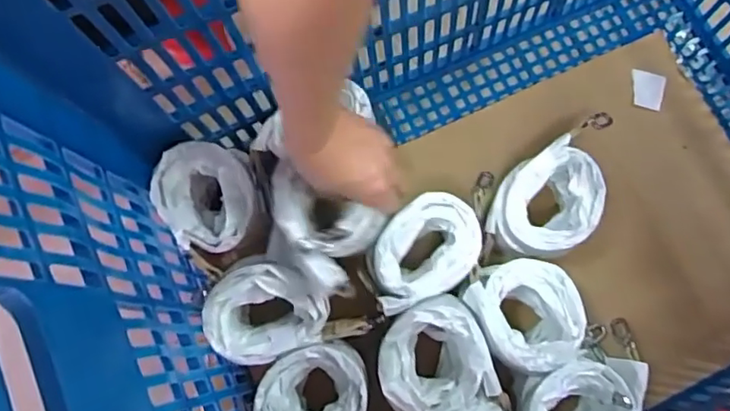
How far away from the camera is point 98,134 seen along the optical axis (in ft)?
1.593

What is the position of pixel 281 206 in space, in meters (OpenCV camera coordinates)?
(-0.071, 0.000, 0.501)

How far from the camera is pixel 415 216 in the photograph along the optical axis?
525 mm

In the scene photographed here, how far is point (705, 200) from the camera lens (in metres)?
0.605

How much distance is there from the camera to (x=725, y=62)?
648 mm

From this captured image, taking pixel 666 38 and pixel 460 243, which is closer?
pixel 460 243

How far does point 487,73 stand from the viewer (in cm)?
67.1

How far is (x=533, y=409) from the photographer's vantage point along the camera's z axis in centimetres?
47.9

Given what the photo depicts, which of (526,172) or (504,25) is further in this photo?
(504,25)

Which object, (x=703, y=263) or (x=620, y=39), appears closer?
(x=703, y=263)

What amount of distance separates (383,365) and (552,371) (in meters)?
0.148

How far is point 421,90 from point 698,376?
1.409 feet

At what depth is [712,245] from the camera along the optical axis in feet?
1.941

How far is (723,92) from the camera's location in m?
0.655

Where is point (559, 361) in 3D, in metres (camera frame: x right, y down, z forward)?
(0.167, 0.134, 0.481)

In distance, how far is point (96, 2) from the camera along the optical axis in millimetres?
370

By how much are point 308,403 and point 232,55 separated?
0.330 meters

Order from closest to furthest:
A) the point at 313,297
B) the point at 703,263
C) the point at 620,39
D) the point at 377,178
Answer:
1. the point at 377,178
2. the point at 313,297
3. the point at 703,263
4. the point at 620,39

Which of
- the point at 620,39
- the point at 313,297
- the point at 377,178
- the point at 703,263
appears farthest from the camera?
the point at 620,39

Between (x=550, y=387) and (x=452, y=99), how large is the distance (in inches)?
13.36

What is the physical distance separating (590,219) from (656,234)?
0.155 meters

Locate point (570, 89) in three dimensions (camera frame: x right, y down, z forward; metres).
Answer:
(0.245, -0.139, 0.659)

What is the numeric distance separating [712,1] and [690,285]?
1.103ft
